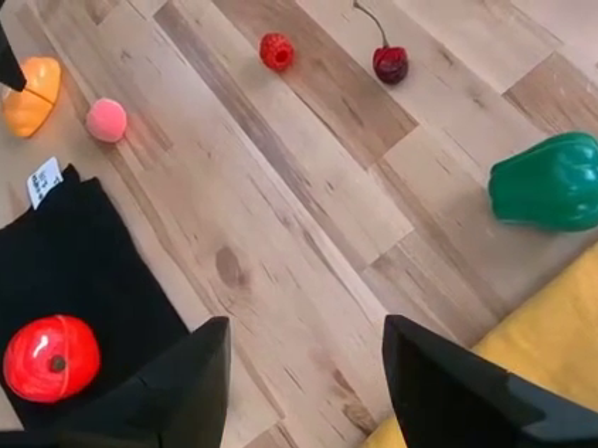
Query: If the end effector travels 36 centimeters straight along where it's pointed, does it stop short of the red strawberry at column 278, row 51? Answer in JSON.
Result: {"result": false}
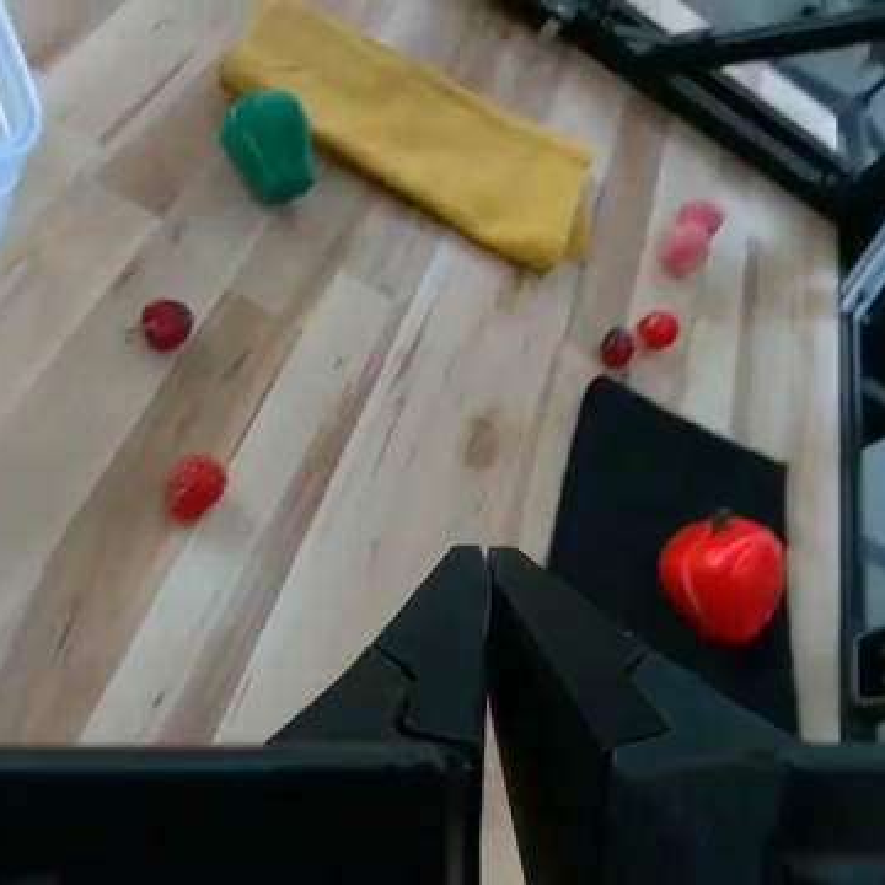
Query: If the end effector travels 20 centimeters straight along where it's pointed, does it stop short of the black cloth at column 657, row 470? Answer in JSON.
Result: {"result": true}
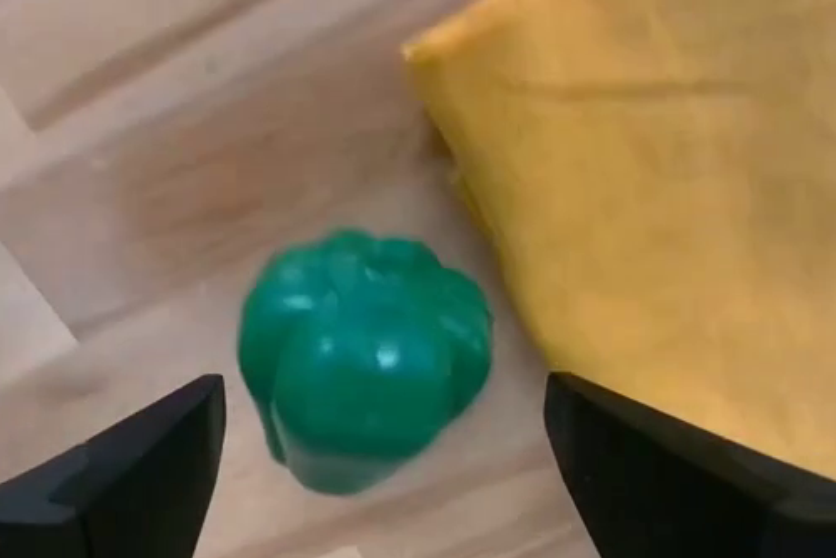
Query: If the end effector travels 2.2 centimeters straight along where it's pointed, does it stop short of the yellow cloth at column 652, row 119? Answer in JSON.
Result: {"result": false}
